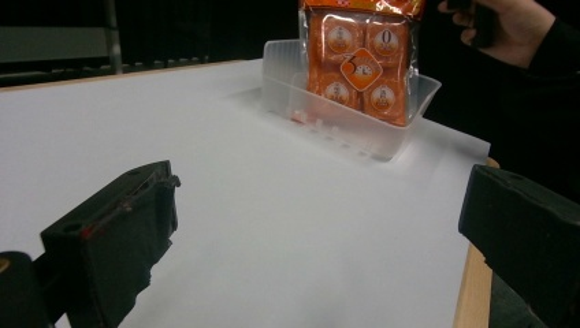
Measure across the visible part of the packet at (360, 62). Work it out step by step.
Physical size: about 14.5 cm
Edges: (308, 62), (415, 62)
Apparent size = 415 - 308 = 107 px
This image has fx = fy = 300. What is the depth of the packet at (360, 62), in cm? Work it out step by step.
Distance = focal length * physical size / apparent size = 300 * 14.5 / 107 = 40.7 cm
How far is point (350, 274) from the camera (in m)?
0.22
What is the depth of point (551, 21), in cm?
35.8
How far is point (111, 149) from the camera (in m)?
0.29
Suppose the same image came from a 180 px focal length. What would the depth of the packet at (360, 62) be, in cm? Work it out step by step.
Distance = focal length * physical size / apparent size = 180 * 14.5 / 107 = 24.4 cm
